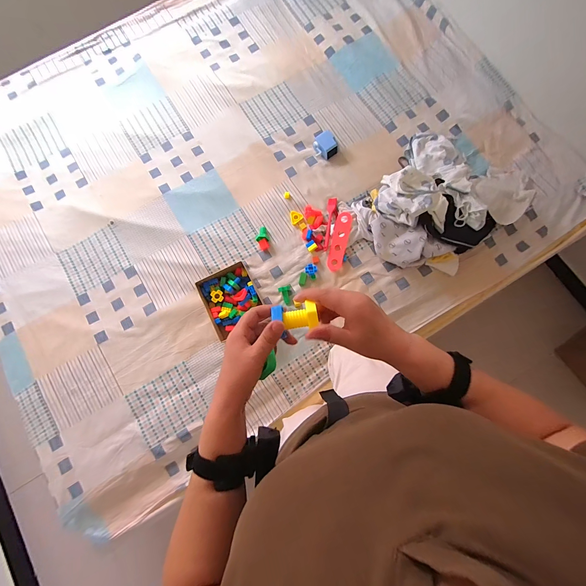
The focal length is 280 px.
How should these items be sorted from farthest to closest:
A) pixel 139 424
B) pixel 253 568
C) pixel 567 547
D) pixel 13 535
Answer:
1. pixel 13 535
2. pixel 139 424
3. pixel 253 568
4. pixel 567 547

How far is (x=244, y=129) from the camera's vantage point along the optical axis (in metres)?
1.047

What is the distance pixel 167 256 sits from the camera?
957 millimetres

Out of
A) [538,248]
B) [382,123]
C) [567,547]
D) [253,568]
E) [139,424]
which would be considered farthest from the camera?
[382,123]

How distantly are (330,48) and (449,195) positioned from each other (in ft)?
2.567

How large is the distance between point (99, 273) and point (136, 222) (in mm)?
216

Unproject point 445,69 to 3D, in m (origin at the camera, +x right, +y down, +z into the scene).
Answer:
(0.575, -0.845, 1.047)

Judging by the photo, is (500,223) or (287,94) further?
(287,94)

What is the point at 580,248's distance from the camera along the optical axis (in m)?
1.229

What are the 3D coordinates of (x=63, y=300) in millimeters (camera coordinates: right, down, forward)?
(-768, 25, 920)

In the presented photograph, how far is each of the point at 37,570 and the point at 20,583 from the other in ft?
0.206

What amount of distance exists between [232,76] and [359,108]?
51.9 cm

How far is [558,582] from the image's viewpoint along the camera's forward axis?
0.130 meters

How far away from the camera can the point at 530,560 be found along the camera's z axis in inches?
5.50

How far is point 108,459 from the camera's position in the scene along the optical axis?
2.753 ft

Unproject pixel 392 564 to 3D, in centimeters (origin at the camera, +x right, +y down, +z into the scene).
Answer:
(5.6, 15.5, 15.9)

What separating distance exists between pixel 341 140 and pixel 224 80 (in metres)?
0.523

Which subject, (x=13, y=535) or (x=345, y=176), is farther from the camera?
(x=13, y=535)

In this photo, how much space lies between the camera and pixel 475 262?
94.4cm

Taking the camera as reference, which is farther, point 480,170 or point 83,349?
point 480,170

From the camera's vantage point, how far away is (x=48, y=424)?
85.2 cm

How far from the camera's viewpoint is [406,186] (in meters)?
0.916

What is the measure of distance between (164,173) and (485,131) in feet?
3.893
